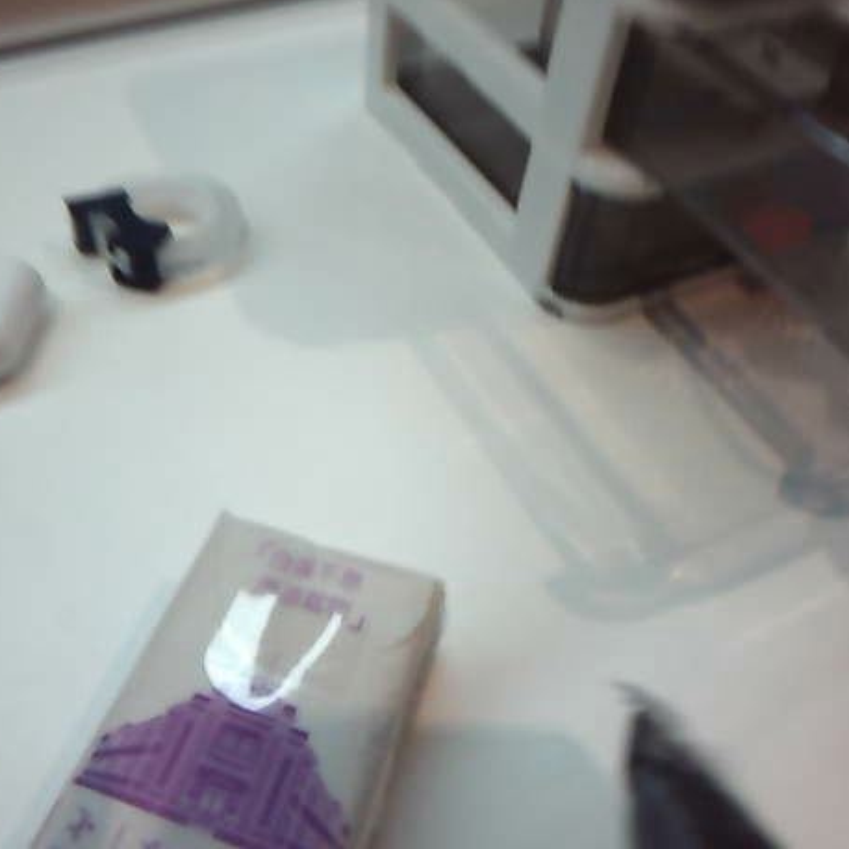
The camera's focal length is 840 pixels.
1. Is 'go right' good advice for getting the gripper to the black-and-white clip, judging by the camera view?
No
2. If the black-and-white clip were slid sideways to the farther side edge of the photo, which edge would it reach, left or right?
Right
